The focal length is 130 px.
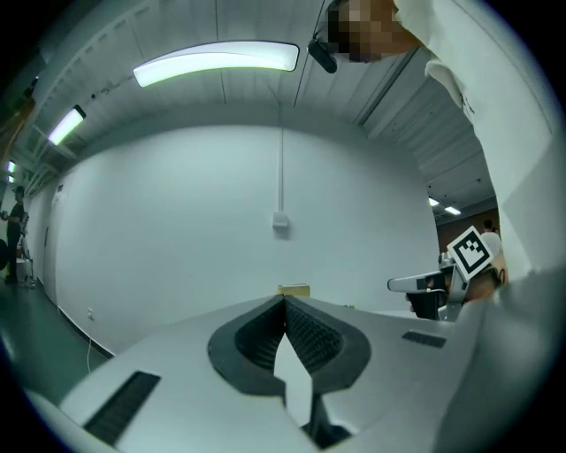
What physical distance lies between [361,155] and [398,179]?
52.3 cm

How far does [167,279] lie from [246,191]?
30.18 inches

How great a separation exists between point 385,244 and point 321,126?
1.257m

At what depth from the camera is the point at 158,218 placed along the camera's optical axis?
0.722 m

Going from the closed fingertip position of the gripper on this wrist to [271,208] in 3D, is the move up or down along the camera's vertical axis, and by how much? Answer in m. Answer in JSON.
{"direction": "up", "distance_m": 0.180}

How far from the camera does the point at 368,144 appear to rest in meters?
1.177

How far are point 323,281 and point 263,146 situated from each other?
1078 millimetres

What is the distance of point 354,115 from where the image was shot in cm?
114.4

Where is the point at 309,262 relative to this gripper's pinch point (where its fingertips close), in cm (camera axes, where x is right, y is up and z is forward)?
(15.7, -16.0, 69.3)

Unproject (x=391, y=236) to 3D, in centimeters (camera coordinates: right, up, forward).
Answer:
(92.3, -7.4, 94.6)

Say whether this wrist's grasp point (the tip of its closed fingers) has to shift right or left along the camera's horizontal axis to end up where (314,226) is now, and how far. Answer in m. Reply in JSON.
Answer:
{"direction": "right", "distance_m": 0.202}

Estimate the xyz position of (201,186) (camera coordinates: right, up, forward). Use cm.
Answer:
(-55.9, 28.8, 81.3)

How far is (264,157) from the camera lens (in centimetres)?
92.8

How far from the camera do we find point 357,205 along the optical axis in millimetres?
954

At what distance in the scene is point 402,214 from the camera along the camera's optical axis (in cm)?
102.8

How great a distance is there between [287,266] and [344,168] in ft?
3.029

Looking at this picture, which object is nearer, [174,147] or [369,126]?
[174,147]

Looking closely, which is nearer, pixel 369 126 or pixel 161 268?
pixel 161 268

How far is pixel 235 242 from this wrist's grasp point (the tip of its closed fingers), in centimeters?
71.8

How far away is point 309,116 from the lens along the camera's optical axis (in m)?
1.136

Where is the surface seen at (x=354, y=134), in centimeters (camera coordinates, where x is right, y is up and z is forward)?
(78.1, 101.7, 117.6)

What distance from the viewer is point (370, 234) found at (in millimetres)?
914

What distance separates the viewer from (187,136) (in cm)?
88.8

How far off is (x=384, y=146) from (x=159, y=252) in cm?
240.5

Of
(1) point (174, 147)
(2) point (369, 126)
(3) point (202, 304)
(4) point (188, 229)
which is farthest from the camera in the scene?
(2) point (369, 126)

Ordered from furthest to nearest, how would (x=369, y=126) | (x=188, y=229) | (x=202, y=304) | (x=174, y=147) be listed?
(x=369, y=126)
(x=174, y=147)
(x=188, y=229)
(x=202, y=304)

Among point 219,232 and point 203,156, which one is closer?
point 219,232
